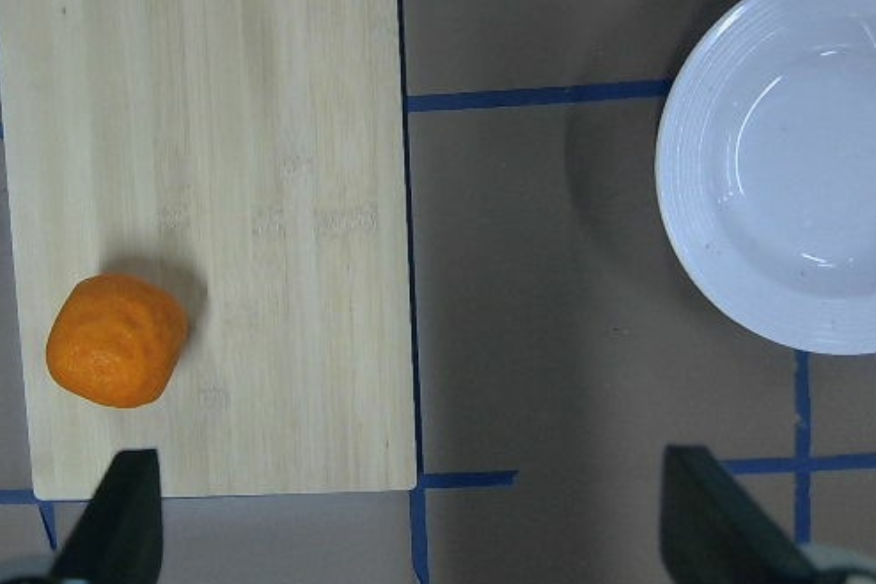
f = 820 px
wrist image vertical delta from the gripper axis to the round plate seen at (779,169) (centimetres) ... up: 2
jaw tips to the orange forward along the gripper's axis (centimetres) ... 27
lateral correction for the round plate ... right
